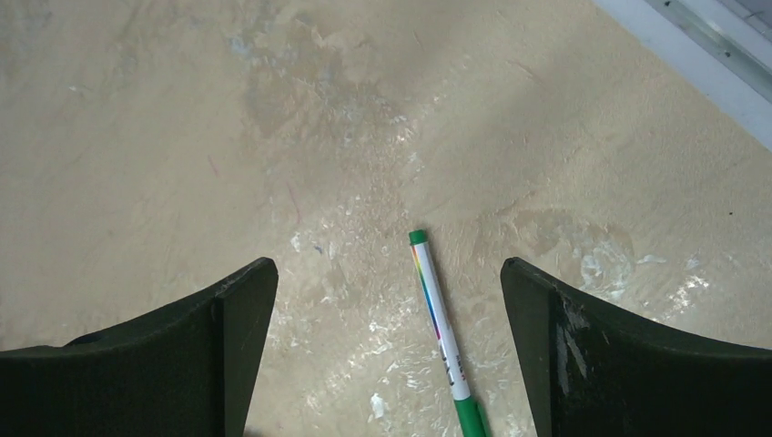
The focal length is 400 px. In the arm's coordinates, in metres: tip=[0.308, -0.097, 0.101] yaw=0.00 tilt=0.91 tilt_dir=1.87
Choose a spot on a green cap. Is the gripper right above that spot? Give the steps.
Green cap: at (419, 237)
Going straight down, the gripper lands at: (444, 275)
Gap right in the picture ≈ -0.013 m
Gap up in the picture ≈ 0.022 m
Picture right, in the arm's axes = (cos(yaw), sin(yaw)) = (cos(0.00), sin(0.00)) = (1.000, 0.000)
Picture up, in the arm's axes = (-sin(yaw), cos(yaw)) = (0.000, 1.000)
Move = gap right × picture right + gap up × picture up = -0.013 × (1.000, 0.000) + 0.022 × (0.000, 1.000) = (-0.013, 0.022) m
Goal = tip + move = (0.308, -0.097) + (-0.013, 0.022) = (0.295, -0.075) m
Length of the move = √((-0.013)² + 0.022²) = 0.026 m
Lined up (within 0.02 m)? 0.026 ≥ 0.02, so no
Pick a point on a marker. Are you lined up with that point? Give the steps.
Marker: at (470, 411)
Going straight down, the gripper lands at: (444, 275)
Gap right in the picture ≈ 0.014 m
Gap up in the picture ≈ -0.077 m
Picture right, in the arm's axes = (cos(yaw), sin(yaw)) = (cos(0.00), sin(0.00)) = (1.000, 0.000)
Picture up, in the arm's axes = (-sin(yaw), cos(yaw)) = (0.000, 1.000)
Move = gap right × picture right + gap up × picture up = 0.014 × (1.000, 0.000) + (-0.077) × (0.000, 1.000) = (0.014, -0.077) m
Goal = tip + move = (0.308, -0.097) + (0.014, -0.077) = (0.322, -0.174) m
Length of the move = √(0.014² + (-0.077)²) = 0.078 m
Lined up (within 0.02 m)? 0.078 ≥ 0.02, so no
